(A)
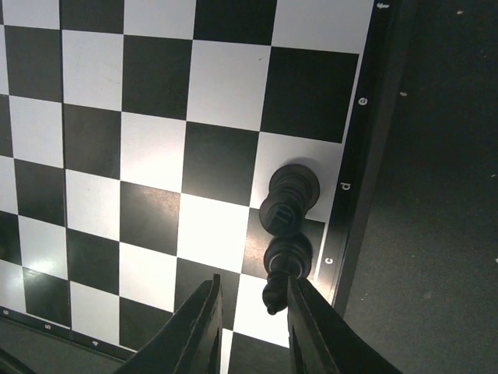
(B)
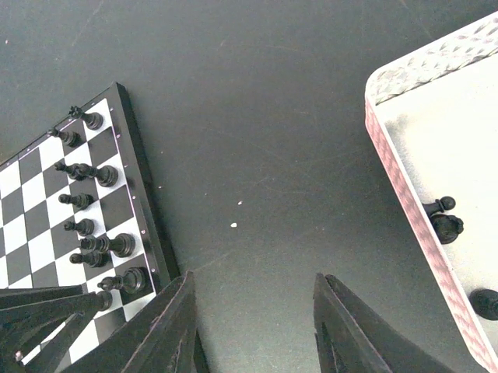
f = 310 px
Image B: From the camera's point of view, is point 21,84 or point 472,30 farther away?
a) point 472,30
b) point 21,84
b
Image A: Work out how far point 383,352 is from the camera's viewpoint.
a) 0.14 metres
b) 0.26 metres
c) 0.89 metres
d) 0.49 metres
a
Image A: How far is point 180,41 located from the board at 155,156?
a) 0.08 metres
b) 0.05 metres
b
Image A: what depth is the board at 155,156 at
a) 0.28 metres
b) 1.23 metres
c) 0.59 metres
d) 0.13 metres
d
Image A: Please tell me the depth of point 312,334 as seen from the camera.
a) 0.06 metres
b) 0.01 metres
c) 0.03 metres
a
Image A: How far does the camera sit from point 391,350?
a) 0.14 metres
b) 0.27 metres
a
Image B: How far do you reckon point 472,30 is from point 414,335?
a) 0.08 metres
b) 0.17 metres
b
